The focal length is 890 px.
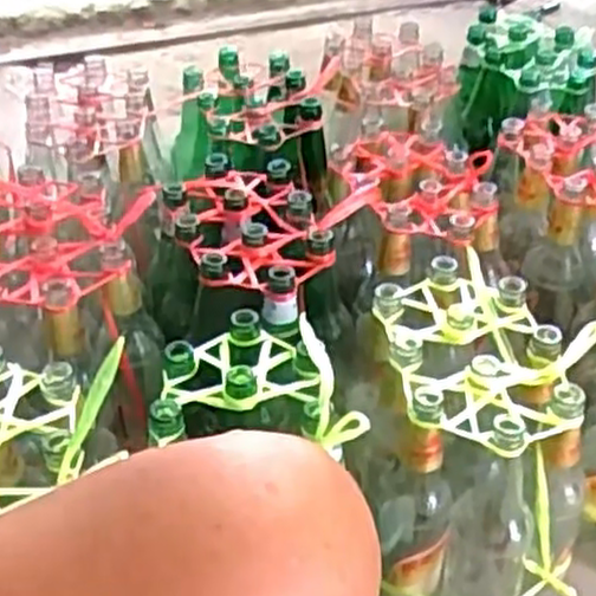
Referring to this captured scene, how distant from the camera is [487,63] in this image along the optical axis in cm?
129.0

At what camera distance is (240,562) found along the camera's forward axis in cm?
30.8

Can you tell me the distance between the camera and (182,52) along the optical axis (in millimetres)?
1881

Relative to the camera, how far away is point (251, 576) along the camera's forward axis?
0.307m

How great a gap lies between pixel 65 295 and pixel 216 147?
0.353 meters

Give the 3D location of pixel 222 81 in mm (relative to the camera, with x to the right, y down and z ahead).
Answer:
(-101, -292, 1195)

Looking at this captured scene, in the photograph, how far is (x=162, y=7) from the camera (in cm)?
210.3

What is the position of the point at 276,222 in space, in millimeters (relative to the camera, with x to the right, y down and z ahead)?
(-24, -81, 952)

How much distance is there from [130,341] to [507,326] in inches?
14.62

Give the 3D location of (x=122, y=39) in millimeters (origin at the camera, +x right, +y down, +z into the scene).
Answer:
(-395, -582, 1998)

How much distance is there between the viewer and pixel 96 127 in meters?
1.085

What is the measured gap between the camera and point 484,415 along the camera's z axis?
751mm

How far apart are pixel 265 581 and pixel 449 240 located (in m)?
0.664

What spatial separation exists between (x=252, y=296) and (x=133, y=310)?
0.140 meters

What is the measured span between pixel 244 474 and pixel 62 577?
0.073 m

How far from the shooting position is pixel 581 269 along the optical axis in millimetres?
1067

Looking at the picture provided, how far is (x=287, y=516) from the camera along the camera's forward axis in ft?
1.062
